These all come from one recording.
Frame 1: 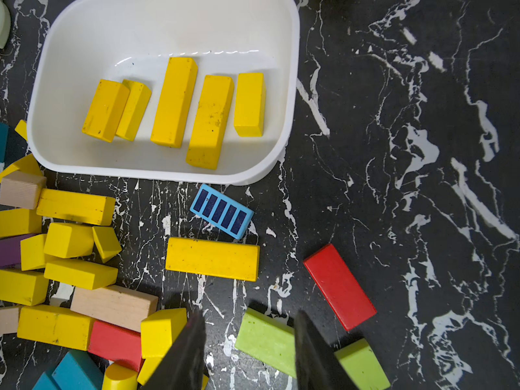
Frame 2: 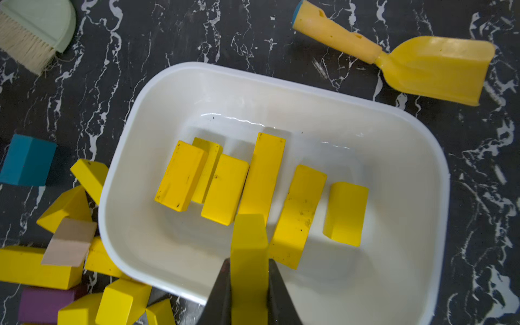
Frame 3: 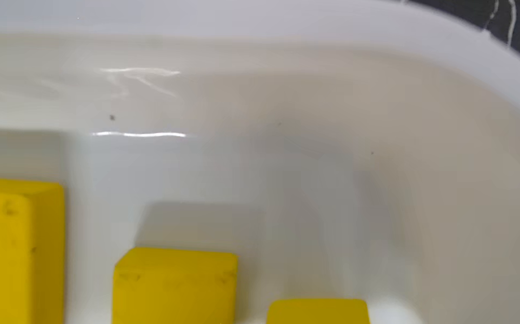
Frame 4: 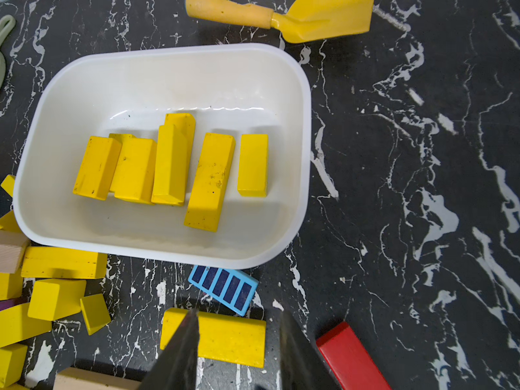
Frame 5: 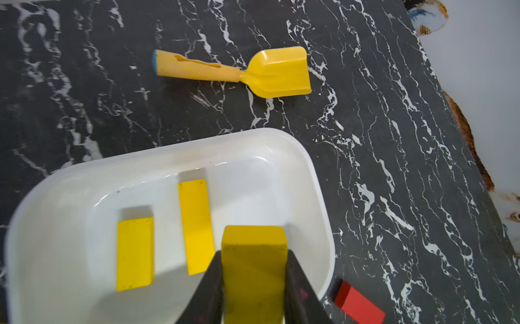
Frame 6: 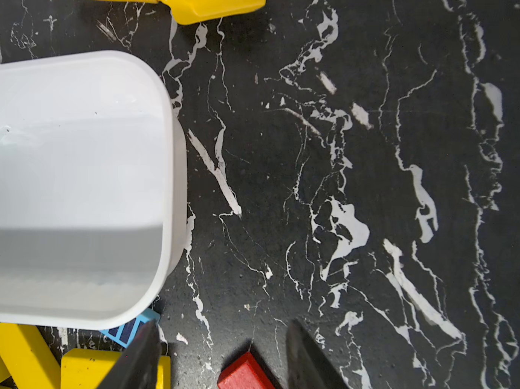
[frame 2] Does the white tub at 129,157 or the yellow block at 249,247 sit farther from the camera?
The more distant is the white tub.
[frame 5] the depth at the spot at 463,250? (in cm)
About 29.5cm.
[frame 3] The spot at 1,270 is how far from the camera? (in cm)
The camera is 9.5cm from the spot at 1,270.
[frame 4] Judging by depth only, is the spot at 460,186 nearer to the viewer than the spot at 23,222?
no
